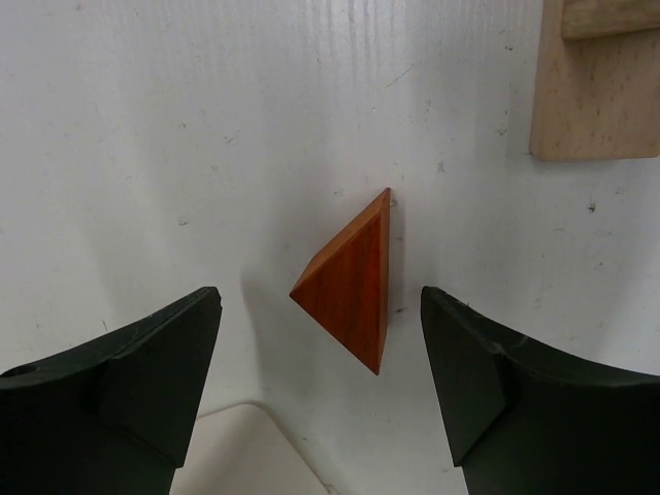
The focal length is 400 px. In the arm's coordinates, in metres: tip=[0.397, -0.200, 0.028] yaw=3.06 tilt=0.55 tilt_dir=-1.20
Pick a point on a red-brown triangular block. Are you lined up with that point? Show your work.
Red-brown triangular block: pixel (340, 288)
Spot straight below the gripper: (325, 283)
Offset right in the image ≈ 0.014 m
Offset up in the image ≈ 0.015 m
Image right, in the arm's axes = (cos(yaw), sin(yaw)) = (cos(3.06), sin(3.06)) = (-0.997, 0.082)
Image up, in the arm's axes = (-sin(yaw), cos(yaw)) = (-0.082, -0.997)
Move = offset right · image right + offset up · image up = 0.014 · (-0.997, 0.082) + 0.015 · (-0.082, -0.997) = (-0.015, -0.014) m
New position = tip + move = (0.397, -0.200) + (-0.015, -0.014) = (0.382, -0.214) m
Distance to move = √((-0.015)² + (-0.014)²) = 0.021 m
Lined up (within 0.02 m)? 0.021 ≥ 0.02, so no
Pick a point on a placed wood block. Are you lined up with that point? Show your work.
Placed wood block: pixel (596, 100)
Spot straight below the gripper: (325, 283)
Offset right in the image ≈ 0.078 m
Offset up in the image ≈ 0.069 m
Image right, in the arm's axes = (cos(yaw), sin(yaw)) = (cos(3.06), sin(3.06)) = (-0.997, 0.082)
Image up, in the arm's axes = (-sin(yaw), cos(yaw)) = (-0.082, -0.997)
Move = offset right · image right + offset up · image up = 0.078 · (-0.997, 0.082) + 0.069 · (-0.082, -0.997) = (-0.083, -0.062) m
New position = tip + move = (0.397, -0.200) + (-0.083, -0.062) = (0.314, -0.262) m
Distance to move = √((-0.083)² + (-0.062)²) = 0.104 m
Lined up (within 0.02 m)? 0.104 ≥ 0.02, so no
